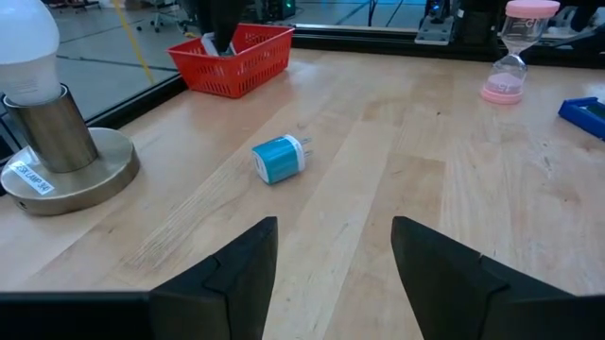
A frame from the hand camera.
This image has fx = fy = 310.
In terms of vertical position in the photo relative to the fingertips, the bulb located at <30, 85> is further up.
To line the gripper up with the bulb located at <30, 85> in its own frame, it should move 19.5 cm to the left and 4.1 cm up.
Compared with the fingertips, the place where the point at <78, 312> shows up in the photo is lower.
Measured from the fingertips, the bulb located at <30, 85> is 22.9 cm away.
